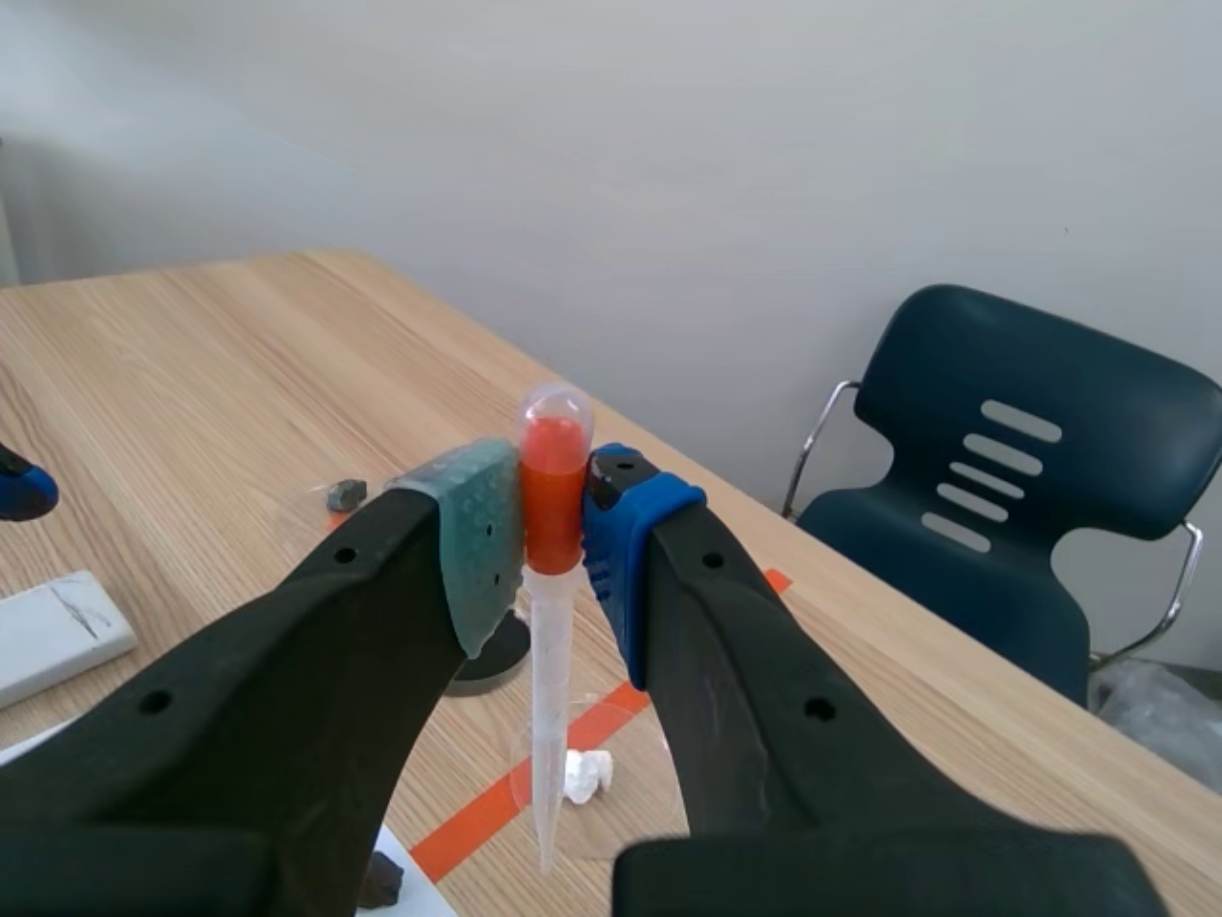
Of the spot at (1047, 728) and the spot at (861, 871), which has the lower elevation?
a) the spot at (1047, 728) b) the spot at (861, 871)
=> a
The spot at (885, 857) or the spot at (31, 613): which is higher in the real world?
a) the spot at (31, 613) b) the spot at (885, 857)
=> b
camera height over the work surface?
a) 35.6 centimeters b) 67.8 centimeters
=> a
